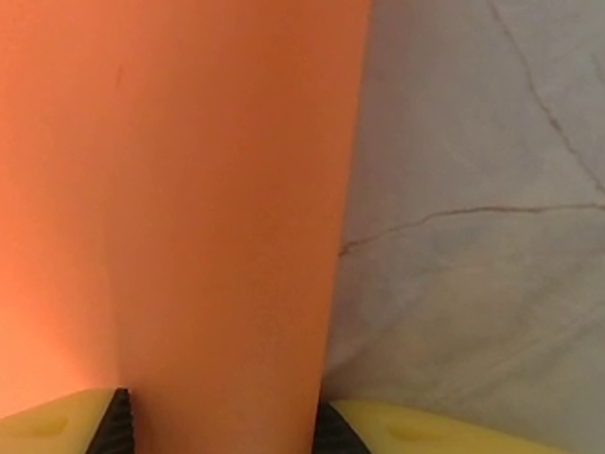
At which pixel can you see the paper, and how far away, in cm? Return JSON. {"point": [85, 47], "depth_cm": 7.6}
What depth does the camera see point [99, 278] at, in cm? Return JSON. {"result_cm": 9.3}
